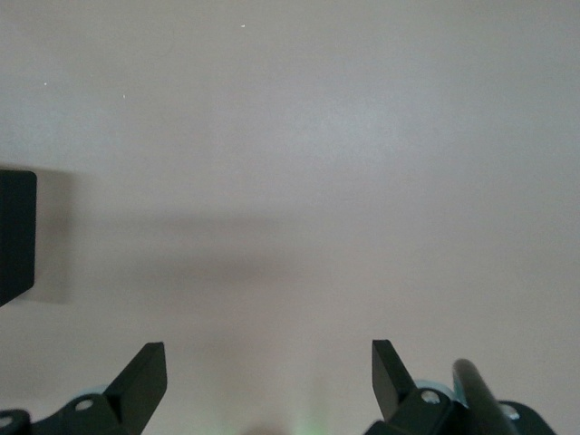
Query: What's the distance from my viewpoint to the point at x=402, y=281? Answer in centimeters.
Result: roughly 65.3 cm
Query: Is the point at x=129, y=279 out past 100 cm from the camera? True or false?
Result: false
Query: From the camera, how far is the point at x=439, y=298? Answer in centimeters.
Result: roughly 65.9 cm
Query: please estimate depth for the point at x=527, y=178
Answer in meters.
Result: roughly 0.624 m
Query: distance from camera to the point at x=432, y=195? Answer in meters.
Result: roughly 0.629 m
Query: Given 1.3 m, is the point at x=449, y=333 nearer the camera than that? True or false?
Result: true
